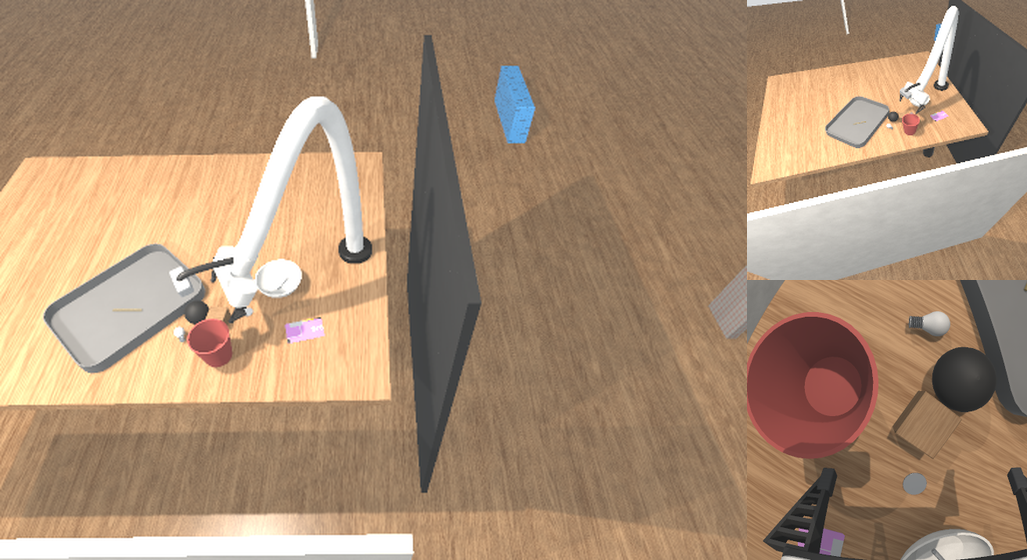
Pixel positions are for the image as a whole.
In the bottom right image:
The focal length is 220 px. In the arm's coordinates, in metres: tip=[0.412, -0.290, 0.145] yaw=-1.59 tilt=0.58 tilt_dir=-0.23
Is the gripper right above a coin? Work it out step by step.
Coin: pixel (914, 483)
Going straight down, the gripper lands at: (906, 441)
Error right in the image ≈ 0.008 m
Error up in the image ≈ -0.045 m
Image right, in the arm's axes = (cos(yaw), sin(yaw)) = (cos(-1.59), sin(-1.59)) = (-0.019, -1.000)
Image up, in the arm's axes = (-sin(yaw), cos(yaw)) = (1.000, -0.019)
Move = error right · image right + error up · image up = 0.008 · (-0.019, -1.000) + (-0.045) · (1.000, -0.019) = (-0.045, -0.007) m
Goal = tip + move = (0.412, -0.290) + (-0.045, -0.007) = (0.367, -0.297) m
Length of the move = √((-0.045)² + (-0.007)²) = 0.046 m
Lined up (within 0.02 m)? 0.046 ≥ 0.02, so no
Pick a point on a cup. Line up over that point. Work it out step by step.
Cup: pixel (810, 385)
Going straight down, the gripper lands at: (906, 441)
Error right in the image ≈ -0.092 m
Error up in the image ≈ 0.056 m
Image right, in the arm's axes = (cos(yaw), sin(yaw)) = (cos(-1.59), sin(-1.59)) = (-0.019, -1.000)
Image up, in the arm's axes = (-sin(yaw), cos(yaw)) = (1.000, -0.019)
Move = error right · image right + error up · image up = -0.092 · (-0.019, -1.000) + 0.056 · (1.000, -0.019) = (0.058, 0.091) m
Goal = tip + move = (0.412, -0.290) + (0.058, 0.091) = (0.470, -0.199) m
Length of the move = √(0.058² + 0.091²) = 0.108 m
Lined up before the move (within 0.02 m)? 0.108 ≥ 0.02, so no
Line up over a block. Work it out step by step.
Block: pixel (926, 424)
Going straight down, the gripper lands at: (906, 441)
Error right in the image ≈ 0.012 m
Error up in the image ≈ 0.023 m
Image right, in the arm's axes = (cos(yaw), sin(yaw)) = (cos(-1.59), sin(-1.59)) = (-0.019, -1.000)
Image up, in the arm's axes = (-sin(yaw), cos(yaw)) = (1.000, -0.019)
Move = error right · image right + error up · image up = 0.012 · (-0.019, -1.000) + 0.023 · (1.000, -0.019) = (0.023, -0.012) m
Goal = tip + move = (0.412, -0.290) + (0.023, -0.012) = (0.435, -0.302) m
Length of the move = √(0.023² + (-0.012)²) = 0.026 m
Lined up before the move (within 0.02 m)? 0.026 ≥ 0.02, so no
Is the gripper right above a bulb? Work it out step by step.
Bulb: pixel (931, 323)
Going straight down, the gripper lands at: (906, 441)
Error right in the image ≈ 0.019 m
Error up in the image ≈ 0.110 m
Image right, in the arm's axes = (cos(yaw), sin(yaw)) = (cos(-1.59), sin(-1.59)) = (-0.019, -1.000)
Image up, in the arm's axes = (-sin(yaw), cos(yaw)) = (1.000, -0.019)
Move = error right · image right + error up · image up = 0.019 · (-0.019, -1.000) + 0.110 · (1.000, -0.019) = (0.110, -0.021) m
Goal = tip + move = (0.412, -0.290) + (0.110, -0.021) = (0.522, -0.311) m
Length of the move = √(0.110² + (-0.021)²) = 0.112 m
Lined up (within 0.02 m)? 0.112 ≥ 0.02, so no
